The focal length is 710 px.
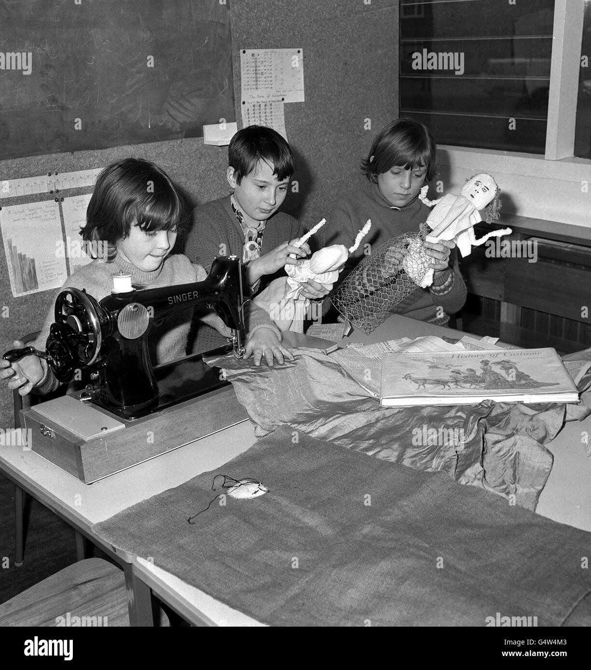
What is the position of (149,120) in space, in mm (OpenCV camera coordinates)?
(-437, -641, 2127)

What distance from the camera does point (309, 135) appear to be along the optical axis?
2.62 meters

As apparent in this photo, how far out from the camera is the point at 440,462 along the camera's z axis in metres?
1.12

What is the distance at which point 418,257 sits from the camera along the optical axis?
163cm

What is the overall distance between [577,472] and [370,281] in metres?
0.71

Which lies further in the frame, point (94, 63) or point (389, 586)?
point (94, 63)

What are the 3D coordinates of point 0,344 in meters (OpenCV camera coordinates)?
(-0.82, 0.03, 1.97)

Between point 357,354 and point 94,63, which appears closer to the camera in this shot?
point 357,354

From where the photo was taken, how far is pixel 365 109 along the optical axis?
2.80m

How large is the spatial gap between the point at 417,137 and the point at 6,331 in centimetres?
128

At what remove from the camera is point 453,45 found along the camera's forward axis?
304cm

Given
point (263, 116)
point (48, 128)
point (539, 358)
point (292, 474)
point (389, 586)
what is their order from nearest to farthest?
point (389, 586) → point (292, 474) → point (539, 358) → point (48, 128) → point (263, 116)

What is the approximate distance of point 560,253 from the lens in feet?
8.03

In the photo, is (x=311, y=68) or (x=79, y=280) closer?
(x=79, y=280)

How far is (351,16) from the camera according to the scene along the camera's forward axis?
2.65 metres

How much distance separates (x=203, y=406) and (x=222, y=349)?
21 cm

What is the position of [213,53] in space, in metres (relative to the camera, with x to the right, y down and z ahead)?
(-0.26, -0.90, 2.26)

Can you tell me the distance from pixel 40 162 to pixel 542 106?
193 centimetres

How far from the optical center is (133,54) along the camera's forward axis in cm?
206

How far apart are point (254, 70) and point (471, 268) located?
108 centimetres

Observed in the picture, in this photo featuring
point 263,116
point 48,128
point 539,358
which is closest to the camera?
point 539,358

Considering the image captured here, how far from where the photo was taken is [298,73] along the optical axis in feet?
8.30

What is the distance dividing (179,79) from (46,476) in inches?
57.1
